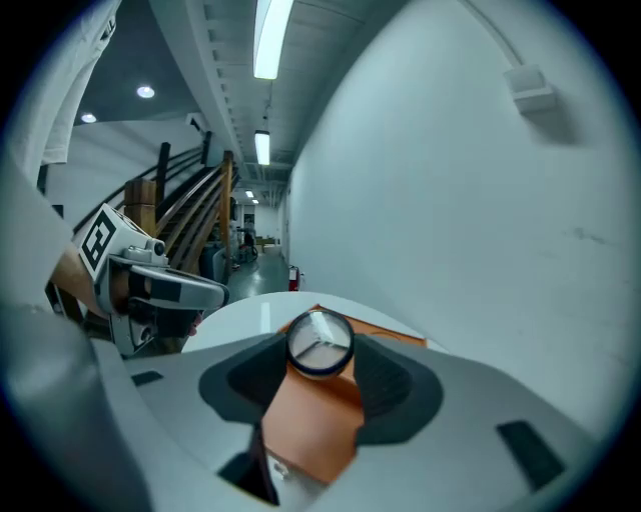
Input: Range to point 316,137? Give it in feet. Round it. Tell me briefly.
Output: Close to 4 ft.
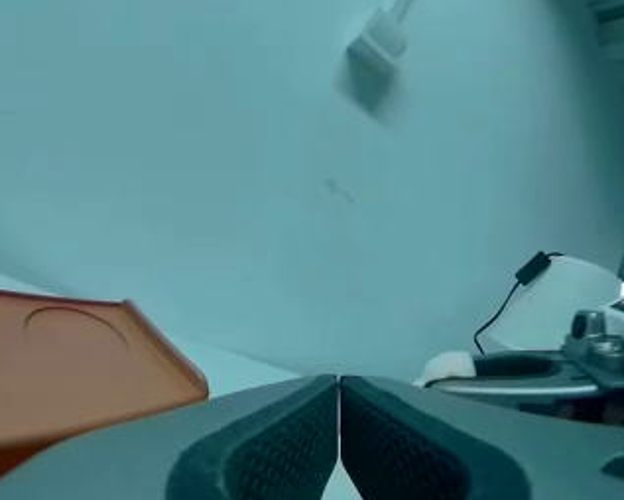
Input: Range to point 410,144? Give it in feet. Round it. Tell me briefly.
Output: Close to 2 ft.
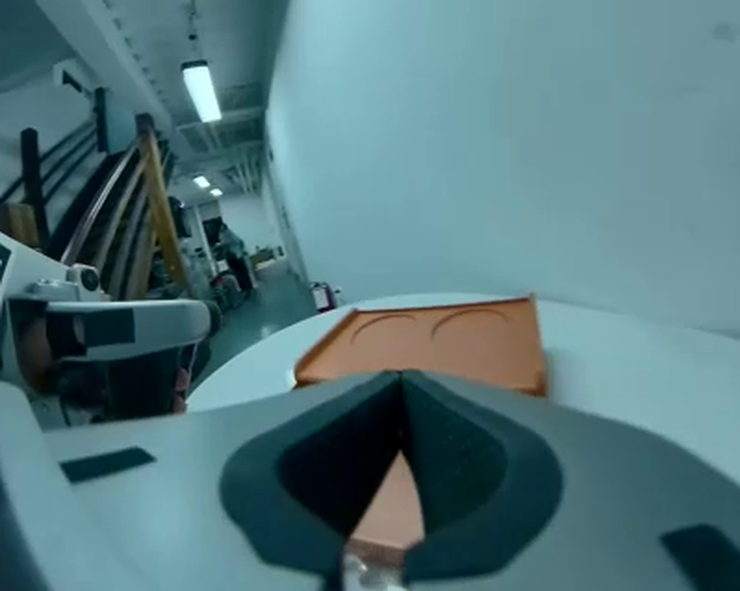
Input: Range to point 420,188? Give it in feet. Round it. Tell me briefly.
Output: Close to 2 ft.
